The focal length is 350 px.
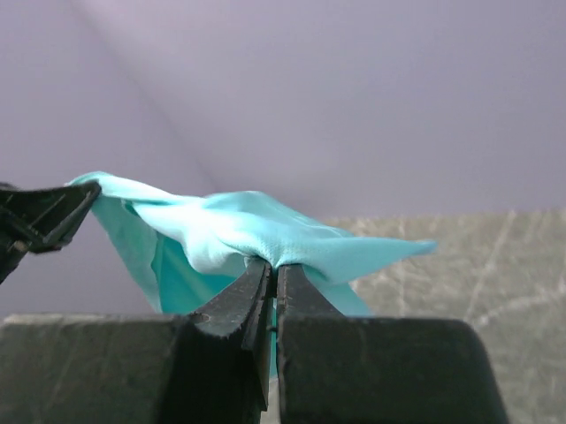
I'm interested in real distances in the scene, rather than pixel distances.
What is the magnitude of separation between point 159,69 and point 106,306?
61.3cm

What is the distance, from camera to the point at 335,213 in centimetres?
99.7

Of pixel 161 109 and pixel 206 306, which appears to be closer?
pixel 206 306

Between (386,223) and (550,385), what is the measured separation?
469 millimetres

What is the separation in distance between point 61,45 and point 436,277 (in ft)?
3.231

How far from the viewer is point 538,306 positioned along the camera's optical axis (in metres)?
0.580

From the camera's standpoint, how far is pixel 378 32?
1.982 ft

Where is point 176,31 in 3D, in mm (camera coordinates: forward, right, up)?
(781, -257, 406)

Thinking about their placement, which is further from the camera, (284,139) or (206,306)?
(284,139)

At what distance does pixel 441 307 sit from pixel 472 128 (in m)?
0.346

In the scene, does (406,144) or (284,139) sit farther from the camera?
(284,139)

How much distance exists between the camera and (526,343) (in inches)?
21.58

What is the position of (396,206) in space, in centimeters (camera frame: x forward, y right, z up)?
(88.0, 27.0, 1.0)

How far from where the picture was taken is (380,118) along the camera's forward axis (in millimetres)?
724

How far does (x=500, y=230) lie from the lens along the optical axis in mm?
719

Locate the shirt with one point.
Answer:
(240,225)

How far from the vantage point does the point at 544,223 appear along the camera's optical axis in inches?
26.88

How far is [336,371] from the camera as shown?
0.099 feet
